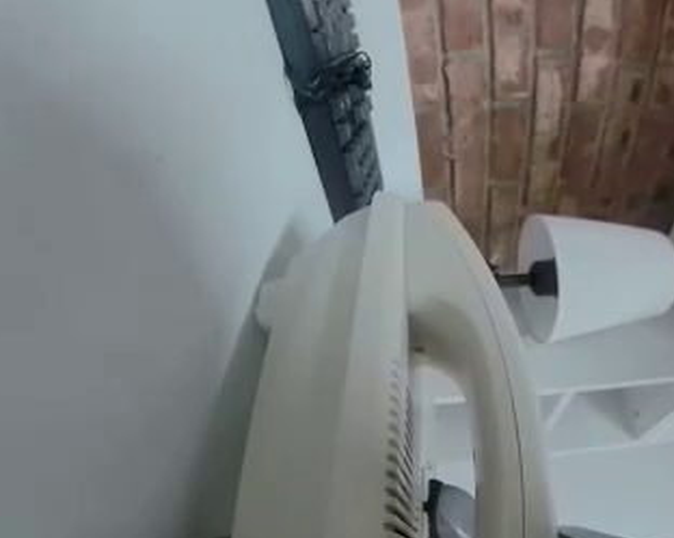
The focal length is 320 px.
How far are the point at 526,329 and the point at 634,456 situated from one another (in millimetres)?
586

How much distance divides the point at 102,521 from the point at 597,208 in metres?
0.68

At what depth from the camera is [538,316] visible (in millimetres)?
365

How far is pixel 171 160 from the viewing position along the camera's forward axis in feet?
0.39

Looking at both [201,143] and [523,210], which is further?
[523,210]

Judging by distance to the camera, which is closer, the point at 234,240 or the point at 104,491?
the point at 104,491

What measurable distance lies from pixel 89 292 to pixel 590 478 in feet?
2.97

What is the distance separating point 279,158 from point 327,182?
2.77 inches

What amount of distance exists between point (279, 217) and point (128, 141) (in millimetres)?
107

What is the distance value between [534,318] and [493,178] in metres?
0.23

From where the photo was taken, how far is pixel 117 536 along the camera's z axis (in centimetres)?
6.5

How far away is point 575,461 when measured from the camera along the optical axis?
1.819 ft

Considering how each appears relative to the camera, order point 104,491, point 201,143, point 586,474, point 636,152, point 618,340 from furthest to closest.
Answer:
1. point 586,474
2. point 636,152
3. point 618,340
4. point 201,143
5. point 104,491

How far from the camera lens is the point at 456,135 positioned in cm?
46.1

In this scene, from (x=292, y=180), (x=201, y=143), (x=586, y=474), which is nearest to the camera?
(x=201, y=143)

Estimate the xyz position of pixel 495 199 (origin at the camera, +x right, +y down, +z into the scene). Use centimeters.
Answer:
(24.9, -12.2, 51.0)

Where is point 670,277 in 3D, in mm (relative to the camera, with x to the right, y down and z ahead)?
(371, -20, 270)

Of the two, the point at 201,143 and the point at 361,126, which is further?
the point at 361,126

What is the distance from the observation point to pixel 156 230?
11.1 centimetres

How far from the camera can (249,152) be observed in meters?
0.17

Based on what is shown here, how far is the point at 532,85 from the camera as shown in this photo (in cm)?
39.8

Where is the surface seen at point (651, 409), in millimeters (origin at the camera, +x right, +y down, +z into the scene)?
(557, 209, 388)

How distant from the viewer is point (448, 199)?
1.720 ft
